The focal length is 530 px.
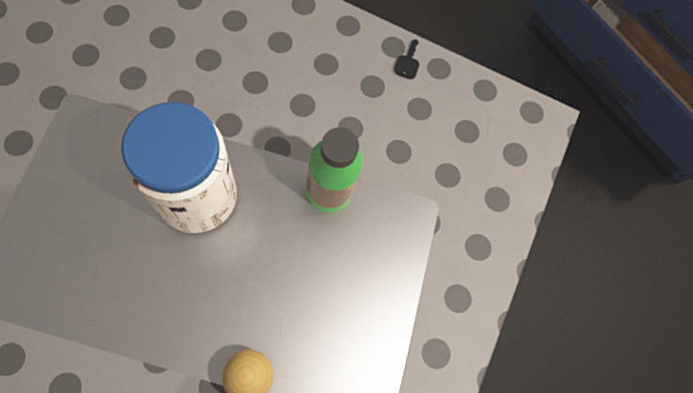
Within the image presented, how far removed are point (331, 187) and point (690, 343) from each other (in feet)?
4.563

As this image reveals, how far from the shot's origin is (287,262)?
1.658 ft

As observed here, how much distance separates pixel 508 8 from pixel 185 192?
1.550 m

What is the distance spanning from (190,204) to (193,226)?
0.221 ft

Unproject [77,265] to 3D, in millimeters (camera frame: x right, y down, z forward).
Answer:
(-245, 63, 483)

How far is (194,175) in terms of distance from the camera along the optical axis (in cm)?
38.5

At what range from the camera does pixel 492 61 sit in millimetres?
1617

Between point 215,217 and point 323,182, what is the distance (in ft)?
0.352

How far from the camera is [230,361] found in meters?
0.443

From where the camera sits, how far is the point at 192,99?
1.787 feet

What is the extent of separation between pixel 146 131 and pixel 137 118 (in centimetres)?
1.3

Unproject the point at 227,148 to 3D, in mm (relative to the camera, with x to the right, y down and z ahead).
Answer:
(-119, -48, 532)

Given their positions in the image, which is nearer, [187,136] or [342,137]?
[187,136]

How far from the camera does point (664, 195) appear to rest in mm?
1543

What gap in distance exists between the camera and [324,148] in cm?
41.7

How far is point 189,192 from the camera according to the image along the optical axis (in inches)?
15.70

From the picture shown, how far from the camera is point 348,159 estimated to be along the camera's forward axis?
41.7 centimetres

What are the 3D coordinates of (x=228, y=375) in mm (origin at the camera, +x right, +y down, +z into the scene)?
(-96, 146, 435)

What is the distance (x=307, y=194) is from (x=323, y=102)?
10.5cm
